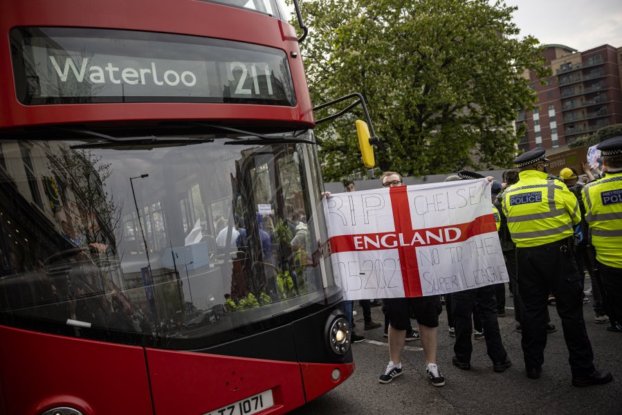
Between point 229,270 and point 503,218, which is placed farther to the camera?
point 503,218

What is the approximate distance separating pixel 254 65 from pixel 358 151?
50.3 feet

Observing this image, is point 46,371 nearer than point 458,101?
Yes

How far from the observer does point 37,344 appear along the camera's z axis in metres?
2.65

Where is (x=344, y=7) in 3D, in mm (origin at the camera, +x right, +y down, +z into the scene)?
(1386, -8158, 19266)

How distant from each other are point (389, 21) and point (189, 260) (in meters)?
17.9

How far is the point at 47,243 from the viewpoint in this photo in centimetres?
281

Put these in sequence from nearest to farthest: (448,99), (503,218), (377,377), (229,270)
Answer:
1. (229,270)
2. (377,377)
3. (503,218)
4. (448,99)

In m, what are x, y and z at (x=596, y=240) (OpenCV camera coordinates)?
(2.57, 0.30, 4.25)

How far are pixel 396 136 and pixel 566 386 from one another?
47.6 ft

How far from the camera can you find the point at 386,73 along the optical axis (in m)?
18.0

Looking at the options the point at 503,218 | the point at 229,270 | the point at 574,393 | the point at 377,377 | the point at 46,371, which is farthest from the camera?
the point at 503,218

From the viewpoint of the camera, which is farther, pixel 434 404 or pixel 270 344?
pixel 434 404

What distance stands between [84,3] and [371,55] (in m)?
15.8

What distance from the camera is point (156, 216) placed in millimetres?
3014

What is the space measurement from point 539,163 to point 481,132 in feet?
56.4

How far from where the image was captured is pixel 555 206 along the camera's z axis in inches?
165

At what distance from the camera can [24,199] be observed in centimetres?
279

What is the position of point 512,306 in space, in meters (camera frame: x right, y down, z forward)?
(3.30, 1.62, 7.73)

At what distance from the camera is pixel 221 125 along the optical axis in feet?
11.1

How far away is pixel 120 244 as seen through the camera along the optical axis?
9.68 ft

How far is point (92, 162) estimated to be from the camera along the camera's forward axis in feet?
9.72

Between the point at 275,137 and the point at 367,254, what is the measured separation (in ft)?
5.65
